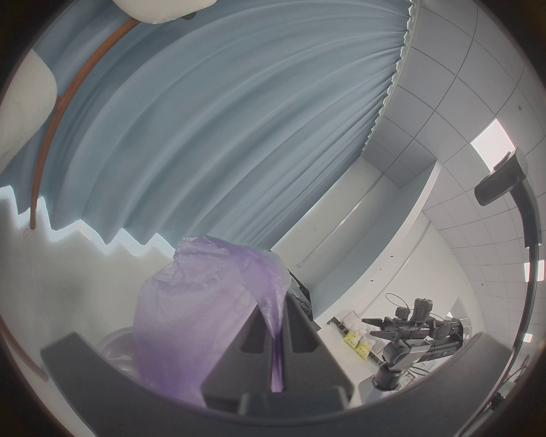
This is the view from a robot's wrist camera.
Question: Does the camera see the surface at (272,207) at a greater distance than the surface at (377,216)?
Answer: No

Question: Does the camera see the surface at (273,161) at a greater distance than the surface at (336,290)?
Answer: No

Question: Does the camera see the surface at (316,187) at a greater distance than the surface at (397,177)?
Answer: No

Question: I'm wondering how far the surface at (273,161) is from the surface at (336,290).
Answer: They're about 1.57 meters apart.

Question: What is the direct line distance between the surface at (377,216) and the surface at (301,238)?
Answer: approx 1.47 meters

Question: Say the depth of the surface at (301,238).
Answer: It's about 2.53 meters away.

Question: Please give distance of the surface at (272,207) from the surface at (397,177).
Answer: I get 2.49 meters.

